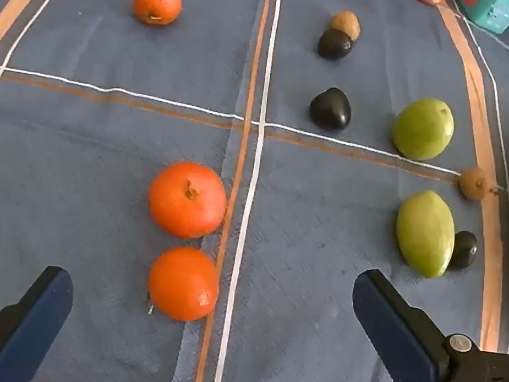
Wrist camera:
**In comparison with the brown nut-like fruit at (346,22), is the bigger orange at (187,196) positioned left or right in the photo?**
left

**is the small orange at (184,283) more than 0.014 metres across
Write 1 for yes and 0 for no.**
1

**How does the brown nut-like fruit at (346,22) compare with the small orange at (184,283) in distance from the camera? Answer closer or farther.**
farther

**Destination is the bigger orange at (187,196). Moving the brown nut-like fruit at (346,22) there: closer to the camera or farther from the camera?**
closer

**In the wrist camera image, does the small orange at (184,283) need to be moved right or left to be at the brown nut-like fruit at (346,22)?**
right

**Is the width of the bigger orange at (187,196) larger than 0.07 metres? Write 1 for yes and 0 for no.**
0

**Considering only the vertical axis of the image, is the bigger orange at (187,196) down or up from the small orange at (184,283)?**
up

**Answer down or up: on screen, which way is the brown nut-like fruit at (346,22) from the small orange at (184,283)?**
up

